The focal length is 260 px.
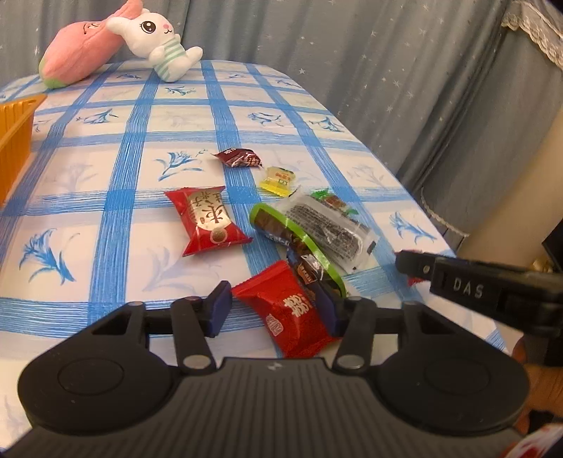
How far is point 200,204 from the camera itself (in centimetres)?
18.2

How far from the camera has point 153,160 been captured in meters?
0.249

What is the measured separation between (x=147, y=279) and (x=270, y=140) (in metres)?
0.234

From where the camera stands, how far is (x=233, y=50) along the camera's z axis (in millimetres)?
615

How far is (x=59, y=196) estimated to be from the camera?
0.603 feet

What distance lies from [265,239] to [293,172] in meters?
0.109

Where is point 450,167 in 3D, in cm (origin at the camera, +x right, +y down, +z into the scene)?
(80.6, -25.5, 98.9)

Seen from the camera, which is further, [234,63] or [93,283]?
[234,63]

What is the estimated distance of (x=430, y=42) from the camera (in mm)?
705

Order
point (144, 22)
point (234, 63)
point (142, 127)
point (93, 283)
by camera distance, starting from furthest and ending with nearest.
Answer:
point (234, 63) > point (144, 22) > point (142, 127) > point (93, 283)

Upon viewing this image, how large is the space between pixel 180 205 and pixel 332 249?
4.72 inches

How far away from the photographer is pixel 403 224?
0.273 m

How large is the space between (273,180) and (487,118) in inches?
42.58

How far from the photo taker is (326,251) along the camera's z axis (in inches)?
7.98

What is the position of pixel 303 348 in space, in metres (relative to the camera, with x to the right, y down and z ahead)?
(0.016, 0.071, 0.136)

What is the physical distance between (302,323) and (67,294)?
6.13 inches

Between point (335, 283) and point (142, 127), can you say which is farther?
point (142, 127)

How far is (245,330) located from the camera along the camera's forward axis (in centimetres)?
15.5

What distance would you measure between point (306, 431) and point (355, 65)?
103.6 centimetres

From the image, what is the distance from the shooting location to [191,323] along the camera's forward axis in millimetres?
80

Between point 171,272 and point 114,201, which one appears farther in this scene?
point 114,201

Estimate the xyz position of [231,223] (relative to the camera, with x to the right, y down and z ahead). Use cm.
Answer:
(-3.1, 0.0, 18.6)

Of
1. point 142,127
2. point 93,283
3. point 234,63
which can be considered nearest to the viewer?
point 93,283
